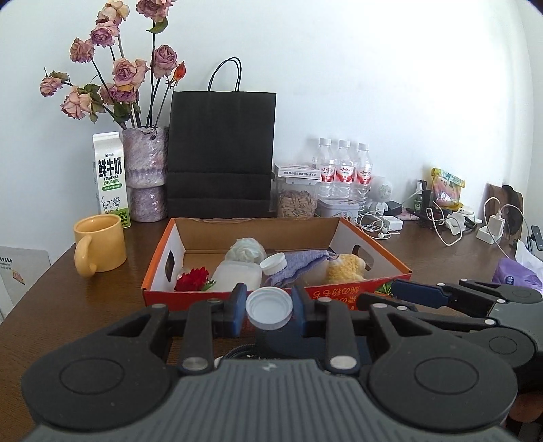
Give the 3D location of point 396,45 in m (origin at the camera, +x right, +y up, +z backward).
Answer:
(0.424, 0.610, -0.608)

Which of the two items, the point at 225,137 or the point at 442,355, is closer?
the point at 442,355

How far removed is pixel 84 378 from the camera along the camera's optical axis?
0.139ft

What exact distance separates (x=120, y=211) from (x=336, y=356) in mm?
600

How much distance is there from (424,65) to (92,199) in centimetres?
120.2

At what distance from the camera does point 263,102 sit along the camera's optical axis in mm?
533

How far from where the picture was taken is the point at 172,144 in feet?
1.774

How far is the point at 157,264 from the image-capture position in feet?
0.935

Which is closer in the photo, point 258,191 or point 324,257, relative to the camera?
point 324,257

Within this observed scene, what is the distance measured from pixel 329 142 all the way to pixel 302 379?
69.2 cm

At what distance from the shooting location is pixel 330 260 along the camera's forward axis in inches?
13.67

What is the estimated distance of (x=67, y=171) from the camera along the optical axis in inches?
23.28

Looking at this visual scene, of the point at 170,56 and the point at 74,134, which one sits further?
the point at 74,134

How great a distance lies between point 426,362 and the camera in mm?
51

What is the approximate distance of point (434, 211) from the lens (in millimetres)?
755

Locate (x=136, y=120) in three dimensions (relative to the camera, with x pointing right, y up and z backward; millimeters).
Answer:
(-311, 247, -495)

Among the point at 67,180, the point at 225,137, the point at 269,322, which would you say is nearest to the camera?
the point at 269,322

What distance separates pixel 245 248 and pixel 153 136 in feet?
1.179

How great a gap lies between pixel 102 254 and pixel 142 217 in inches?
9.74

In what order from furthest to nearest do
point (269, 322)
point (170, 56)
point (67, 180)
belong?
point (67, 180) > point (170, 56) > point (269, 322)

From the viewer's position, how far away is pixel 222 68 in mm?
577

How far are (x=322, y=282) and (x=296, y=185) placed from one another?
316 millimetres

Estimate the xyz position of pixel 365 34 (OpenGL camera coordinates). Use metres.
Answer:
(0.303, 0.609, -0.588)
